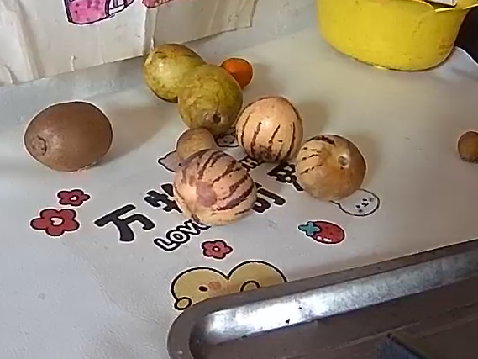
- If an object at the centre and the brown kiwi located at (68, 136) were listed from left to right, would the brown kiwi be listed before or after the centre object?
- Before
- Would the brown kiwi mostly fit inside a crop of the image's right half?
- No
